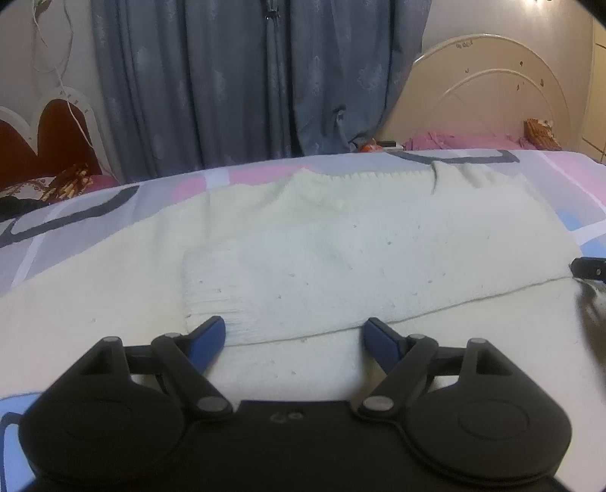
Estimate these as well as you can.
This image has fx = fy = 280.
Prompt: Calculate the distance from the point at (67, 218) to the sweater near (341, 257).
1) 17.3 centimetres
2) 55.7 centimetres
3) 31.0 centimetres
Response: 3)

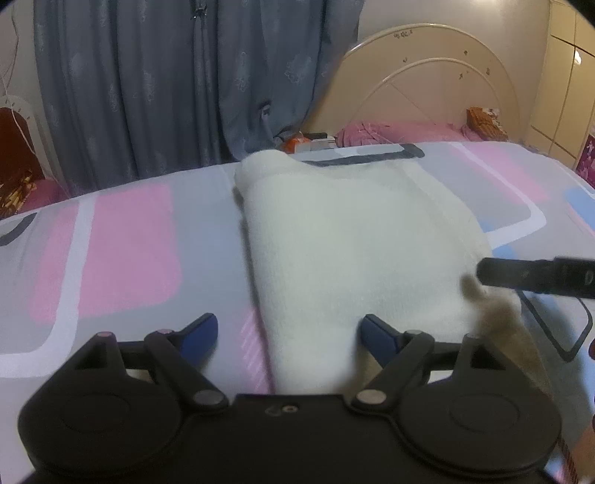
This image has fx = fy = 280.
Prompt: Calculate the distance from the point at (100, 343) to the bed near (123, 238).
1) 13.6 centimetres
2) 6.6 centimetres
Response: 1)

